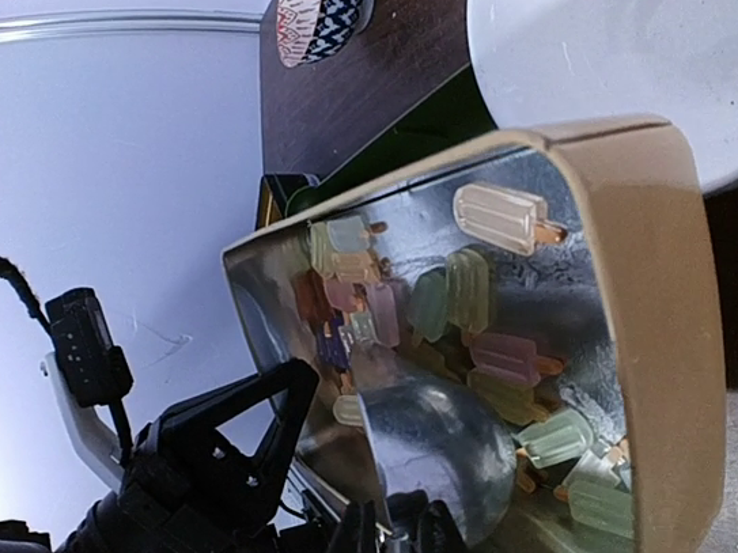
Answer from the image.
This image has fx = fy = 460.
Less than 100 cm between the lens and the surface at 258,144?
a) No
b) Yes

b)

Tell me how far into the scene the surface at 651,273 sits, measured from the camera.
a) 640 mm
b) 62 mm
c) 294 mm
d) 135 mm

b)

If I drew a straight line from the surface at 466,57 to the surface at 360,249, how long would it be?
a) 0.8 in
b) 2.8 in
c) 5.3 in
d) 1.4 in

c)

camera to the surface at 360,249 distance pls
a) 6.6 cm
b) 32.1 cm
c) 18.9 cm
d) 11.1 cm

c)

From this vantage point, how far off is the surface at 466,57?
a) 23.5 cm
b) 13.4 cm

a)

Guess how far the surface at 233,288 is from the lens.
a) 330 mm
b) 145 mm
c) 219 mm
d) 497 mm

c)

